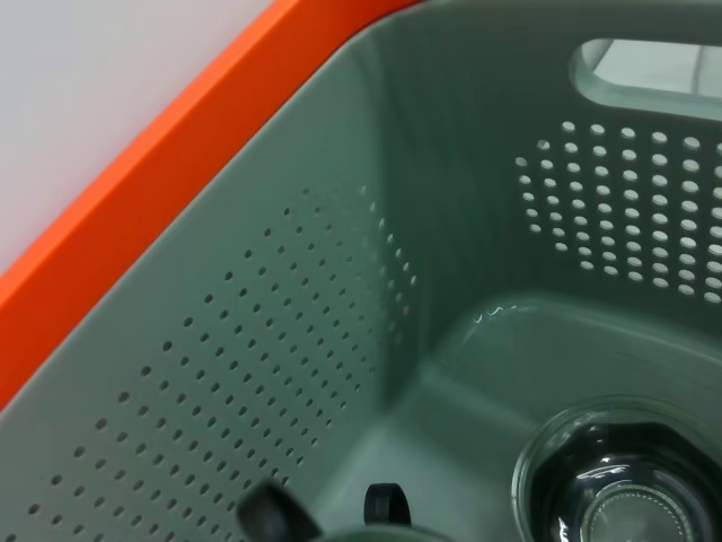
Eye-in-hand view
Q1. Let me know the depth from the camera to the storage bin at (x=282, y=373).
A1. Roughly 26.5 cm from the viewpoint.

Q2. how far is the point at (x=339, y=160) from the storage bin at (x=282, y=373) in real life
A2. About 8.4 cm.

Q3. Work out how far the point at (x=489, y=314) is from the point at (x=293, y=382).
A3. That's roughly 11.4 cm.

